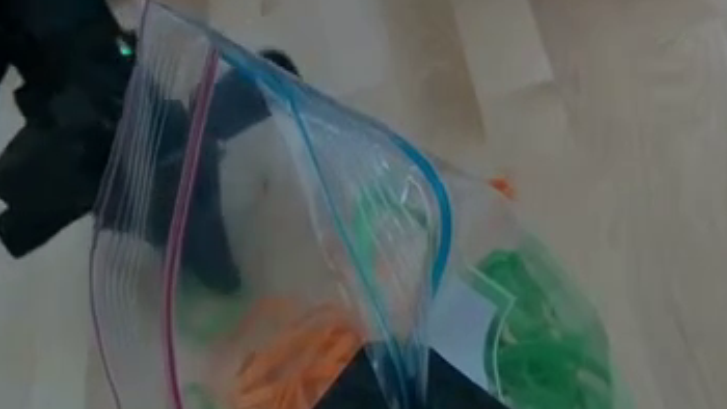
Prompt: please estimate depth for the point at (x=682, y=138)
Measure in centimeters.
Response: 34.3 cm

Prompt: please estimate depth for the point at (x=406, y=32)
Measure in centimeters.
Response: 43.8 cm

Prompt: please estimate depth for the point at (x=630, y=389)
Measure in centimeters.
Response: 29.2 cm

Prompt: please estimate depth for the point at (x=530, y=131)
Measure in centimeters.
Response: 37.3 cm

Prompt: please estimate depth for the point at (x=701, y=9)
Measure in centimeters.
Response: 37.6 cm

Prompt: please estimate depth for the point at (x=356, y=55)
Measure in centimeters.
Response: 44.3 cm

